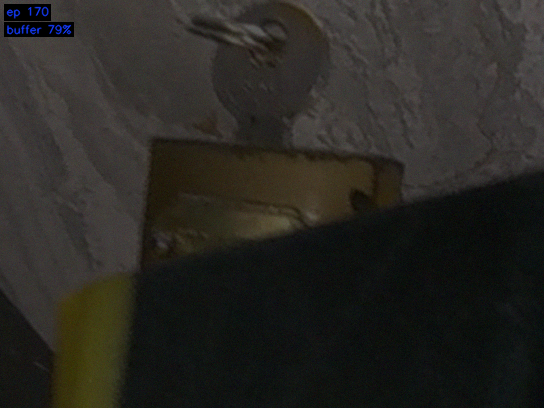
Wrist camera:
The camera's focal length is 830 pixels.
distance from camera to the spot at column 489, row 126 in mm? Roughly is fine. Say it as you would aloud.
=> one hundred seventy-four millimetres
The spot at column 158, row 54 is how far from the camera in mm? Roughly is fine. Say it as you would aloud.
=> one hundred sixty-four millimetres
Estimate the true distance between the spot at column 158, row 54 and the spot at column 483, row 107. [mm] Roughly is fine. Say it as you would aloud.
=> sixty-seven millimetres
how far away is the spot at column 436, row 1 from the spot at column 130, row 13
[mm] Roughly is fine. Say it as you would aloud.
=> sixty-one millimetres
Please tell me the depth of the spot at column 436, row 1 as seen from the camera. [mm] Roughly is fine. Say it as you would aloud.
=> one hundred sixty-eight millimetres
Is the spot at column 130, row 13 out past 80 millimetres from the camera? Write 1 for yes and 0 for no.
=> 1
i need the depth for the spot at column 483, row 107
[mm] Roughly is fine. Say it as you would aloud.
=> one hundred seventy-three millimetres
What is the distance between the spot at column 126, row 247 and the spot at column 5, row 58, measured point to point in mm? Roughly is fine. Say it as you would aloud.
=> forty-two millimetres
